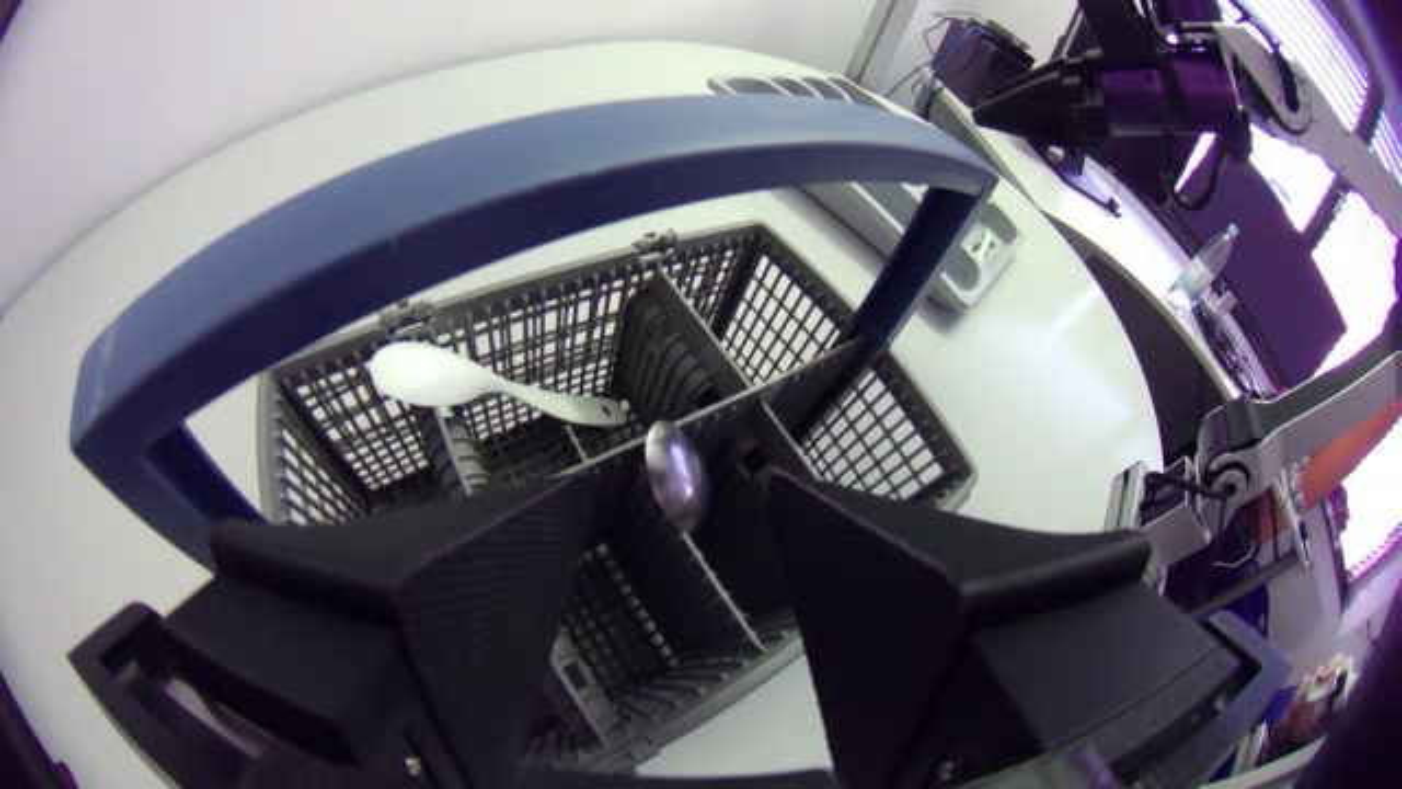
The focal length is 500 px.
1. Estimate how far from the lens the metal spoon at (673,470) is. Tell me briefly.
Depth: 13 cm.
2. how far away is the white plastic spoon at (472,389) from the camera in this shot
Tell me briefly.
Looks like 16 cm.
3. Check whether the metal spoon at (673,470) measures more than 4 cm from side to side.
no
